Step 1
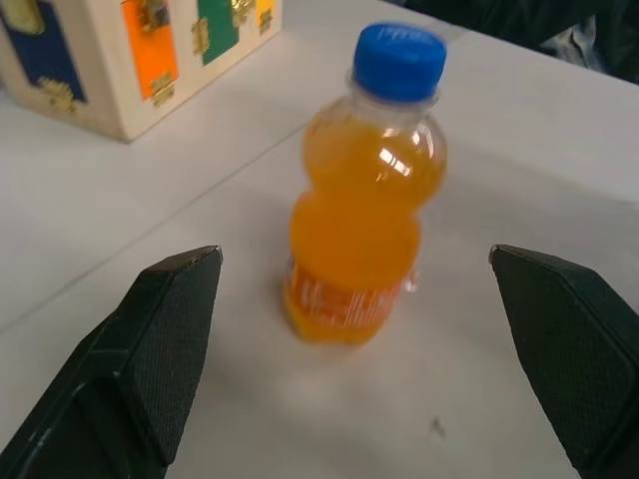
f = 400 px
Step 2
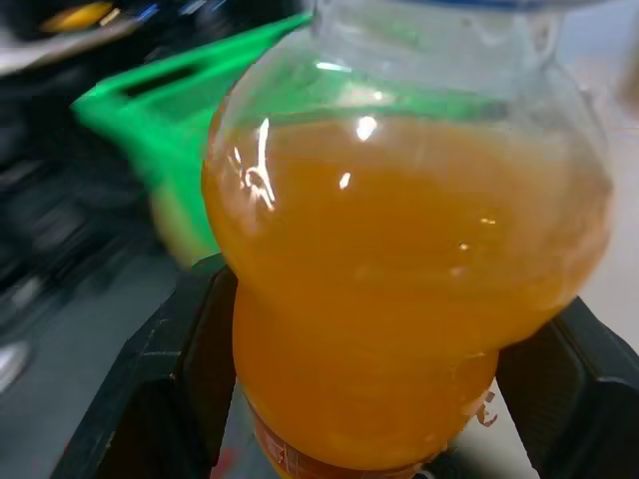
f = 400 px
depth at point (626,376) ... 6.1 cm.
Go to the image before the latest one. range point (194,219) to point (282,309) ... 8.5 cm.
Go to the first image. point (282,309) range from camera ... 20.4 cm.
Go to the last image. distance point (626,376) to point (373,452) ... 4.4 cm.
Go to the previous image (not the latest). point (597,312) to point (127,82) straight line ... 28.5 cm.
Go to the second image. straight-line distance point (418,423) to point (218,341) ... 4.1 cm.
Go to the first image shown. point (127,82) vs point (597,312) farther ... Point (127,82).
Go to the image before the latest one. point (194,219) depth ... 24.3 cm.
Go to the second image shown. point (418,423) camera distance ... 7.4 cm.
